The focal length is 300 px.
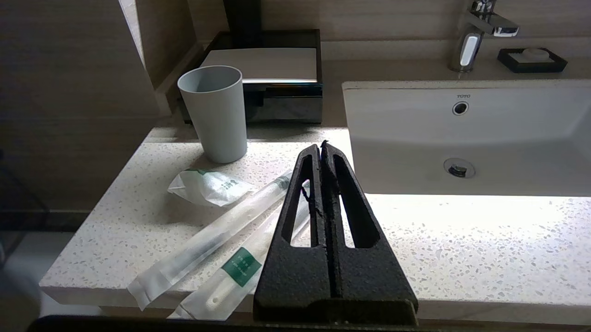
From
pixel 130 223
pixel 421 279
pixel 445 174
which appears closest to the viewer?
pixel 421 279

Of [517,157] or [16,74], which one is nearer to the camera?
[16,74]

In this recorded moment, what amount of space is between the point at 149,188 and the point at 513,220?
1.393ft

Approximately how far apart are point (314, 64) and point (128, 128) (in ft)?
1.120

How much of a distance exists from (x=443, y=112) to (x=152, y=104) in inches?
21.42

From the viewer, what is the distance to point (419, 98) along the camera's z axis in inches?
23.52

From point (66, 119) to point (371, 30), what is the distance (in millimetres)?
607

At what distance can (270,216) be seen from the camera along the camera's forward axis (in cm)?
34.1

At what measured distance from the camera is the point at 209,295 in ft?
0.873

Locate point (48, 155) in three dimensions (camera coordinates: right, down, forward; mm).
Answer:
(-487, -31, 587)

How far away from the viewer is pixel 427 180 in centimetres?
53.7

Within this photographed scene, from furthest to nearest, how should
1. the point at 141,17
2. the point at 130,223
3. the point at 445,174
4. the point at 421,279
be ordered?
the point at 445,174 > the point at 141,17 > the point at 130,223 > the point at 421,279

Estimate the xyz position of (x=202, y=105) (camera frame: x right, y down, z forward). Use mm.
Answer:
(-107, -74, 342)

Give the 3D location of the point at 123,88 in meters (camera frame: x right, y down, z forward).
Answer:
(-0.271, -0.130, 0.470)

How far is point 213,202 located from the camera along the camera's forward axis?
330 millimetres

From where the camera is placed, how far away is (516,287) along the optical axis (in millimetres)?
270

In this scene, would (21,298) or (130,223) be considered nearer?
(130,223)

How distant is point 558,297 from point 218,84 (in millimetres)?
420

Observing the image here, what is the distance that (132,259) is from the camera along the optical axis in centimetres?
30.6

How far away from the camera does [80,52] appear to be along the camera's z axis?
0.432 m

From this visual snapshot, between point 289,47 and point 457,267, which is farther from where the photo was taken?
point 289,47

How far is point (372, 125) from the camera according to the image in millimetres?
631

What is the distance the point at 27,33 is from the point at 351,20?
0.542m
